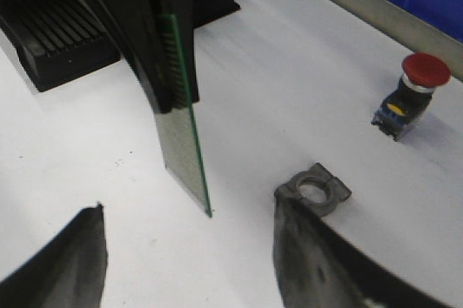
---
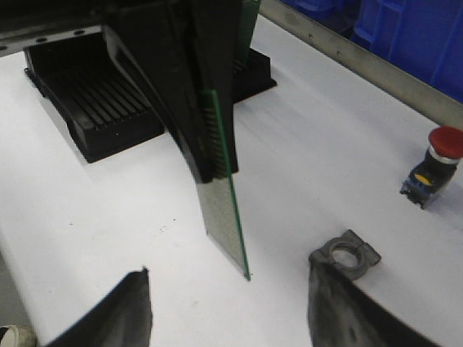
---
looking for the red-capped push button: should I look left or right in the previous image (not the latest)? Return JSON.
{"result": "right"}
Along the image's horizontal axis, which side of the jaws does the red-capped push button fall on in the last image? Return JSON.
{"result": "right"}
